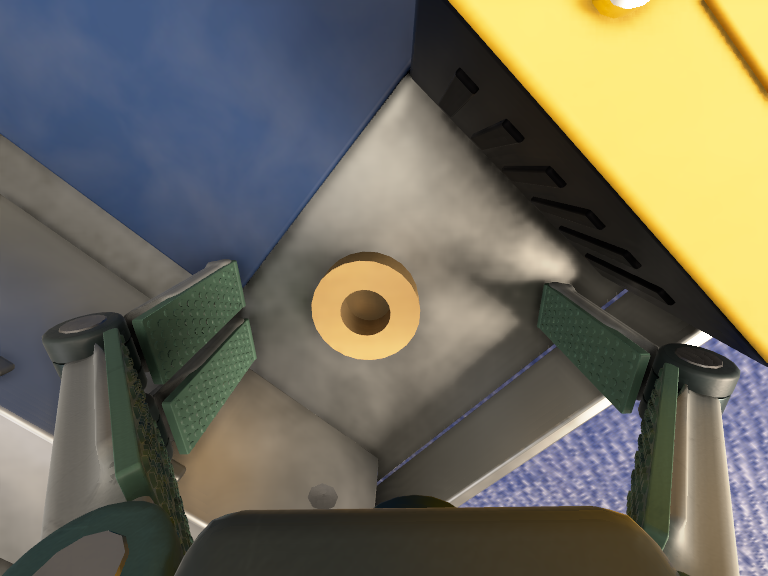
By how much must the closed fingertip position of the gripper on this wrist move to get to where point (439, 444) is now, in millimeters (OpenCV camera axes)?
(31, 89, 32)

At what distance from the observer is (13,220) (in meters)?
0.165

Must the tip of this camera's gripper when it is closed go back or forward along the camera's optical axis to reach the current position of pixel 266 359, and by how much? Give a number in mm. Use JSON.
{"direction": "forward", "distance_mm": 24}

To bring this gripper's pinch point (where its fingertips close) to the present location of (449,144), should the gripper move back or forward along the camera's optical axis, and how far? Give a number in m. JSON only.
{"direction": "back", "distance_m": 0.025}

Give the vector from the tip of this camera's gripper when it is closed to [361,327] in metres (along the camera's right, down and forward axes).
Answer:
(-0.017, 0.010, 0.001)

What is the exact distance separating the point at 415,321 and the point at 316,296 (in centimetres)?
5.2

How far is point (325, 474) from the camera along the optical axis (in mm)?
183

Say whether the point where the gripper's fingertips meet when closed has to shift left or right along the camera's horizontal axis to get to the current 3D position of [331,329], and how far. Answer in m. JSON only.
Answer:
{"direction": "left", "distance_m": 0.032}

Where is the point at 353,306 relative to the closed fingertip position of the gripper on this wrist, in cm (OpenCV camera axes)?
(-2.2, -0.1, 0.8)

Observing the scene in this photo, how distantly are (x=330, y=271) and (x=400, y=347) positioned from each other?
55 mm

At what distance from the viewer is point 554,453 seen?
233 millimetres

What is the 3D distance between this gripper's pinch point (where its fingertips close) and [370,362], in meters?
0.042

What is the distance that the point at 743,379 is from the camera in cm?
20.3

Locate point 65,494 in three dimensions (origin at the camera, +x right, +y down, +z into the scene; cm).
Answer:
(-5.5, 3.6, 5.5)

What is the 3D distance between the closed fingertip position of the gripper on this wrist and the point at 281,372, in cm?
8.5

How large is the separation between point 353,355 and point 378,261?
54 millimetres

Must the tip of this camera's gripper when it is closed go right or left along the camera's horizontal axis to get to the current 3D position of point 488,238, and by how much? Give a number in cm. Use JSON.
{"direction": "right", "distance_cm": 4.9}

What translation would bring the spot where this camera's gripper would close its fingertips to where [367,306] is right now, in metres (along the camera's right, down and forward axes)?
(-0.014, -0.001, 0.007)

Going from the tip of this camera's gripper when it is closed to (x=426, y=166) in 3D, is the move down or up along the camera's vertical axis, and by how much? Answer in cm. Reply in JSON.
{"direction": "up", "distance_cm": 7.0}

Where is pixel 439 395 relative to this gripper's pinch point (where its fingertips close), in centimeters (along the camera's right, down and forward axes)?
(3.0, 5.6, 2.7)
